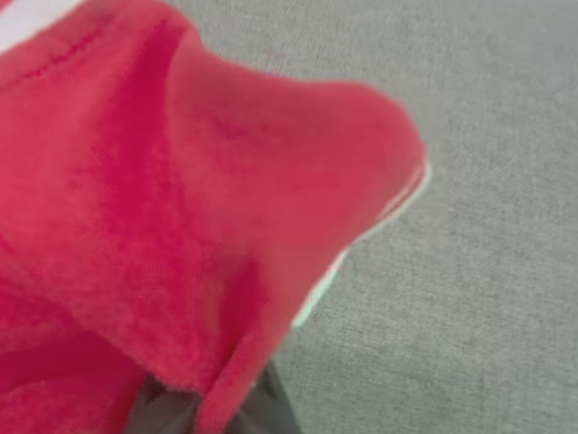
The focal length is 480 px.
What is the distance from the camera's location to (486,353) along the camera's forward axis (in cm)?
18.2

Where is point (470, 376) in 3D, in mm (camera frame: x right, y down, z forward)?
(61, 55, 177)

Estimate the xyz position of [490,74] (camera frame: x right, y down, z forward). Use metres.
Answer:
(0.090, -0.065, 0.244)

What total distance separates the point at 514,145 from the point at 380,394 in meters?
0.126

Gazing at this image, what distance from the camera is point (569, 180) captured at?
22.7cm

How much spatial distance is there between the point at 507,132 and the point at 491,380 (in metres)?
0.109

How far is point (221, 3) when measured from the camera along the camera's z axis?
220 mm

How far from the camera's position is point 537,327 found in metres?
0.192

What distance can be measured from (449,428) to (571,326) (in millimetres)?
65

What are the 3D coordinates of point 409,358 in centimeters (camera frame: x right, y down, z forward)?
(4.0, 4.9, 17.3)

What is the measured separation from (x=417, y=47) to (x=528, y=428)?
164 mm

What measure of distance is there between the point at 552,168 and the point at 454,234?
0.203ft

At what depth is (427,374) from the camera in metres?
0.173

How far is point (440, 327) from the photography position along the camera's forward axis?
18.1 cm

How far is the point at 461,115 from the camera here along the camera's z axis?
0.227m

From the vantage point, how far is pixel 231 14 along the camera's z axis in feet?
0.718

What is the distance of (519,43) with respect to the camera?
25.9 centimetres
